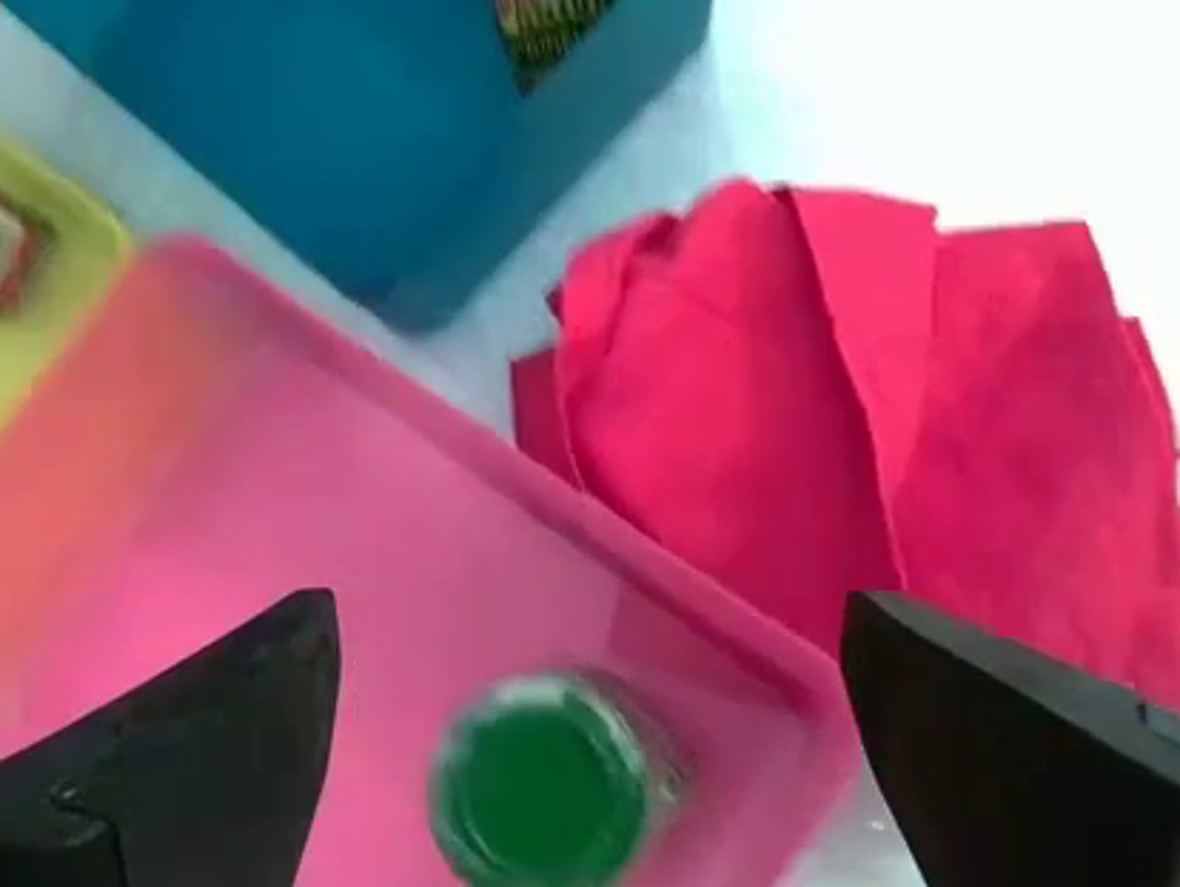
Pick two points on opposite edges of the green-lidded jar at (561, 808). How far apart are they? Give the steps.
True size ≈ 4.3 cm
Opposite edges: (471, 705), (623, 879)
Apparent size = √((623 − 471)² + (879 − 705)²) = 231 px
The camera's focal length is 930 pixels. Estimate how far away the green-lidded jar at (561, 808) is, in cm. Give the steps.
Depth = focal length × true size / apparent size = 930 × 4.3 / 231 = 17.3 cm
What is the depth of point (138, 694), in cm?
7.8
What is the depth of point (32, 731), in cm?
33.2
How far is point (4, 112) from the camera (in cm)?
42.0
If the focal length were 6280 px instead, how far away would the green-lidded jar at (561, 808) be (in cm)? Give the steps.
Depth = focal length × true size / apparent size = 6280 × 4.3 / 231 = 116.9 cm
